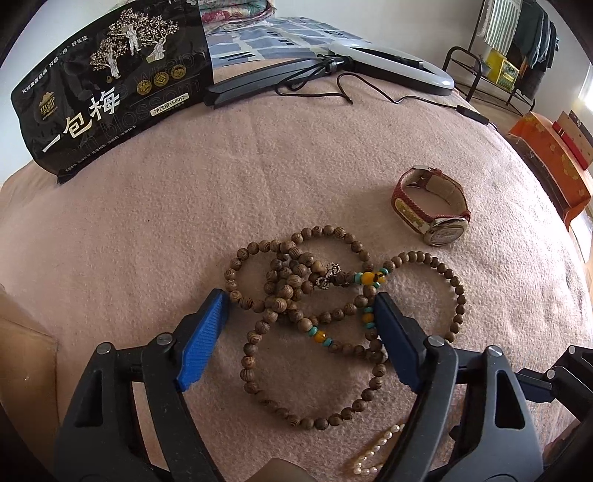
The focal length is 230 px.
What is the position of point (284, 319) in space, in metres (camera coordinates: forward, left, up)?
(0.107, 0.007, -0.042)

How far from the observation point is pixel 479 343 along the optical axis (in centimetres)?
9.6

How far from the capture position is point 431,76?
0.249 meters

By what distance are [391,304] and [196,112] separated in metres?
0.245

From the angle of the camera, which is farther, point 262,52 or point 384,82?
point 262,52

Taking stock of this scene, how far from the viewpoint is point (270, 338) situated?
0.102 metres

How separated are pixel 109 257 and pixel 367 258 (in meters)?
0.168

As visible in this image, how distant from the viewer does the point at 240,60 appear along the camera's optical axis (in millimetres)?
329

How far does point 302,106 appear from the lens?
20.8 centimetres

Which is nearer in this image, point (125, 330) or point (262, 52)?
point (125, 330)

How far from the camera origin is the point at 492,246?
132 millimetres

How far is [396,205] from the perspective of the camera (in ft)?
0.458

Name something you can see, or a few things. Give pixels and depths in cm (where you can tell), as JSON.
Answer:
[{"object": "black snack bag", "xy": [108, 96]}, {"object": "orange box", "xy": [548, 163]}, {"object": "red-strap watch", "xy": [431, 207], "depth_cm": 14.7}]

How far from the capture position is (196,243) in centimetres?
12.6

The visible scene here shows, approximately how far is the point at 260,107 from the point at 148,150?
0.119 meters

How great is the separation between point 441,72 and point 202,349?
21.93 inches

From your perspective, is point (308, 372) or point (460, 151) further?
point (460, 151)

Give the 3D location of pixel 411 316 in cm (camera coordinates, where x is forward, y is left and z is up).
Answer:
(10.8, -6.2, -4.5)
